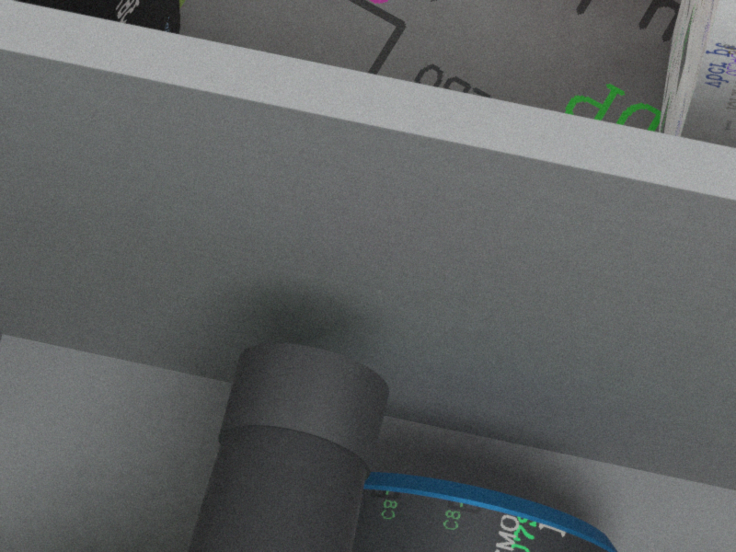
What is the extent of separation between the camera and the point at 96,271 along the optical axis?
1.990ft

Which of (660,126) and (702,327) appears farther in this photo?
(660,126)

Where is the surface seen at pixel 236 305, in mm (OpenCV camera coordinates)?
(-29, 7, 608)

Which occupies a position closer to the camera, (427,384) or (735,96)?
(735,96)

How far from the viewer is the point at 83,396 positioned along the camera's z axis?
2.235 feet

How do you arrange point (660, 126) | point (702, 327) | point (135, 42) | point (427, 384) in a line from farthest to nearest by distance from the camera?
point (660, 126) > point (427, 384) > point (702, 327) > point (135, 42)

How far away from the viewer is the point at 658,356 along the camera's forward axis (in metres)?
0.57

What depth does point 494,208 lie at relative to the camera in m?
0.50

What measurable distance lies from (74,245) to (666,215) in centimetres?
15.6

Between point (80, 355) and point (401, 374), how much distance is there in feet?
0.30

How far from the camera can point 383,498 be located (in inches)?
23.72

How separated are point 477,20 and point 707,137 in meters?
0.15

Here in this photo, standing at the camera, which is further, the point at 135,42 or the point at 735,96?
the point at 735,96

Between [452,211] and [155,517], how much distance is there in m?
0.19

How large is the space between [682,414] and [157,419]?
0.450 ft

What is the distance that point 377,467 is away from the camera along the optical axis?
675 millimetres

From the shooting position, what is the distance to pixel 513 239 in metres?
0.52

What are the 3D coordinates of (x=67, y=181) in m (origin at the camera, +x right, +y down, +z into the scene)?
(-0.058, -0.018, 0.544)

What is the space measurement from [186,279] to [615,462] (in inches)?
5.20

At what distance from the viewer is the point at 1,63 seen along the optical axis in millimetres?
482

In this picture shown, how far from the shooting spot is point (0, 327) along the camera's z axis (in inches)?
26.72

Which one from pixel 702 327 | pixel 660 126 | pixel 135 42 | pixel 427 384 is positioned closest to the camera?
pixel 135 42

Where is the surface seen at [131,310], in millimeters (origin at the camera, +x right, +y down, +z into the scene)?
(-54, 8, 633)
